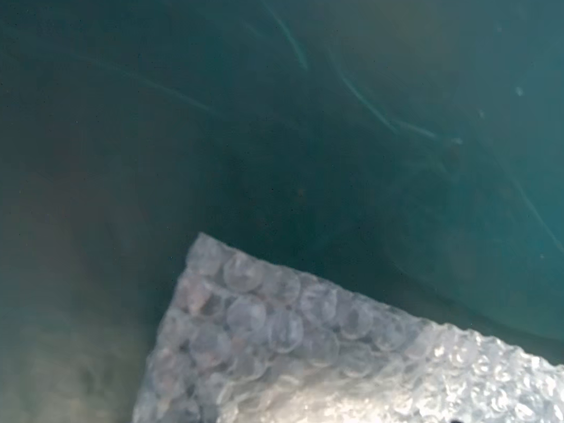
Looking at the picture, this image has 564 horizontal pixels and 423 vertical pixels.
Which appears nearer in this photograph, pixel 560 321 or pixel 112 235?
pixel 112 235

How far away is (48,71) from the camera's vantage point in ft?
0.251

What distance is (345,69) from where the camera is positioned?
0.266ft

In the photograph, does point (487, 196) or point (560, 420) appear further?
point (560, 420)

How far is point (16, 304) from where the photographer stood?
0.280 feet

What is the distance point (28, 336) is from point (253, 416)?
56 mm

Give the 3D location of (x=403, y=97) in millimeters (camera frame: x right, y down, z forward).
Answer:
(30, -26, 84)

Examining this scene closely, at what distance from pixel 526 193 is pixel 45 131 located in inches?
4.66

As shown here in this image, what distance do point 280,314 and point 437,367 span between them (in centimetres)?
5.3

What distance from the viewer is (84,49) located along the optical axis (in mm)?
76

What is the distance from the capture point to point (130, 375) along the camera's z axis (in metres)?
0.094

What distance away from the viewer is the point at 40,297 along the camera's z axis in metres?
0.086

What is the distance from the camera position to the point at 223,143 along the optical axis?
0.082 m

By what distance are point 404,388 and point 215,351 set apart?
0.057 meters

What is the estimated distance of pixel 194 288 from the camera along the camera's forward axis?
0.299ft

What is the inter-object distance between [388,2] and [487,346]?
9.9 centimetres

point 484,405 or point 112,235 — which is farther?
point 484,405

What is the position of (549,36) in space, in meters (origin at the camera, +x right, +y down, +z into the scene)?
(0.071, -0.043, 0.084)

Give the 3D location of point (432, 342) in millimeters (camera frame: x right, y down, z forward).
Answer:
(46, 37, 102)

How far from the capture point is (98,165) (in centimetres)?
8.1
